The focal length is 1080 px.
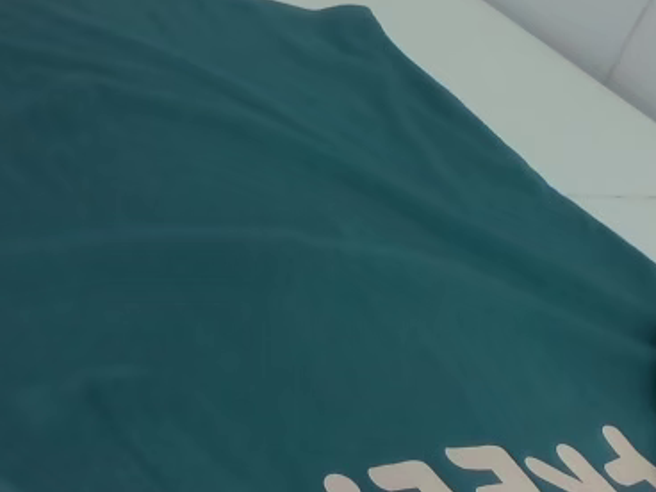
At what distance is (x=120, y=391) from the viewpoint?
35.3 cm

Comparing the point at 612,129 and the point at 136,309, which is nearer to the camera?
the point at 136,309

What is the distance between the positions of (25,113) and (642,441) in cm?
31.0

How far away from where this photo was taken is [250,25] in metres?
0.74

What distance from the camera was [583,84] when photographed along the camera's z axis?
99.7 centimetres

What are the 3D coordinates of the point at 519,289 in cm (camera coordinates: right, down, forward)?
(9.7, 2.2, 54.8)

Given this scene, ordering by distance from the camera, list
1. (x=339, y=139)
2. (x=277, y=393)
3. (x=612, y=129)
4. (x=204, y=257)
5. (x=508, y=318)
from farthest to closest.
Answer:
(x=612, y=129) > (x=339, y=139) > (x=508, y=318) > (x=204, y=257) > (x=277, y=393)

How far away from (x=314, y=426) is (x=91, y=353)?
81 millimetres

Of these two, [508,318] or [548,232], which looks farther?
[548,232]

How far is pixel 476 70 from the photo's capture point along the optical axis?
2.921 ft

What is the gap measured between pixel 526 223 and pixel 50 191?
293mm

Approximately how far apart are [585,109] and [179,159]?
50.1cm

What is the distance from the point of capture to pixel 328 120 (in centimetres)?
64.6

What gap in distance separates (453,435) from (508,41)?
26.52 inches

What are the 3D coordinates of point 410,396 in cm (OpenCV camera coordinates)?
(3.2, 5.9, 42.1)

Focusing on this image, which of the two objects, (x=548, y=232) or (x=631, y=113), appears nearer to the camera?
(x=548, y=232)

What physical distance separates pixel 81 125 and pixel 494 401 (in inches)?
9.01

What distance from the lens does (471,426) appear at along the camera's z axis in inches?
16.55

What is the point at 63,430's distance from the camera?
0.33 metres

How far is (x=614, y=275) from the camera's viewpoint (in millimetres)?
612

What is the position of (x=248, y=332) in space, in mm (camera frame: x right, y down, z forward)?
(-30, 33, 415)

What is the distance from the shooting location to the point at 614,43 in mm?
1033

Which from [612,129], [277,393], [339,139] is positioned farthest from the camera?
[612,129]
